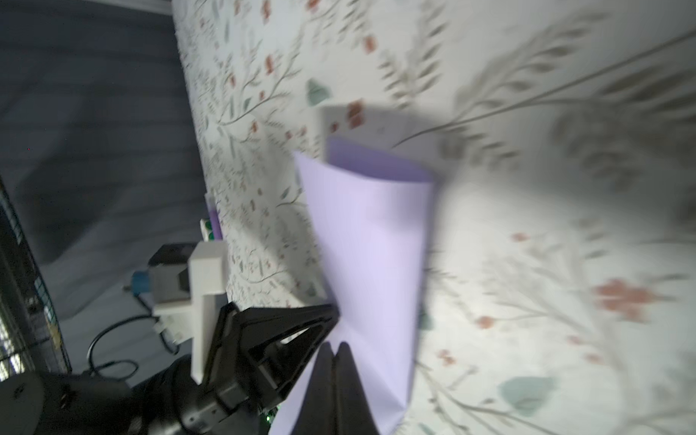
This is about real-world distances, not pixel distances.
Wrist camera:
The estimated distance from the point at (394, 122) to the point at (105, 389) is 25.0 centimeters.
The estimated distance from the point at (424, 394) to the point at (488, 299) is 8.7 centimeters.
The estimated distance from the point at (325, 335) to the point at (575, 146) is 19.7 centimeters.
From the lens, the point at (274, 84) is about 23.0 centimeters away.
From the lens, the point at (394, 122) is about 14.0 centimeters away.
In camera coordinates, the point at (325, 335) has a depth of 21.6 centimeters.
